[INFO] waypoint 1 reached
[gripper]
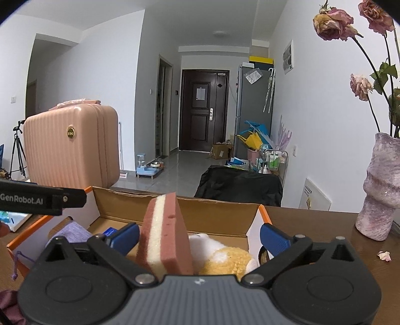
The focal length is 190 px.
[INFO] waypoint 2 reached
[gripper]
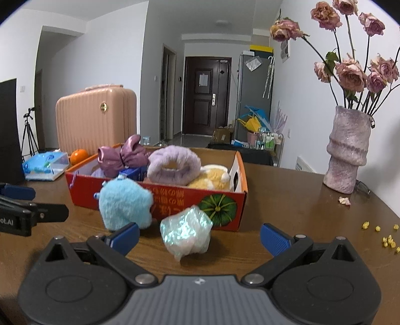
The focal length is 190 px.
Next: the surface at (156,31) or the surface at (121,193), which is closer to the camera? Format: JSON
{"result": "surface at (121,193)"}
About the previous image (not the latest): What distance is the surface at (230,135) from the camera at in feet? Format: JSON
{"result_ft": 14.6}
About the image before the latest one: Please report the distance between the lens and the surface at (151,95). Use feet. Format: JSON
{"result_ft": 9.3}
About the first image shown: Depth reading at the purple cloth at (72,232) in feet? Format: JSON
{"result_ft": 0.7}
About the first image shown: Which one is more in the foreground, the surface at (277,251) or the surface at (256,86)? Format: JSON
{"result": "surface at (277,251)"}
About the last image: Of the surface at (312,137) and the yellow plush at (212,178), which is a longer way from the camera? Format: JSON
{"result": "surface at (312,137)"}
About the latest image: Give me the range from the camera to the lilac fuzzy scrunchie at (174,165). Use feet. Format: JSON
{"result_ft": 1.1}
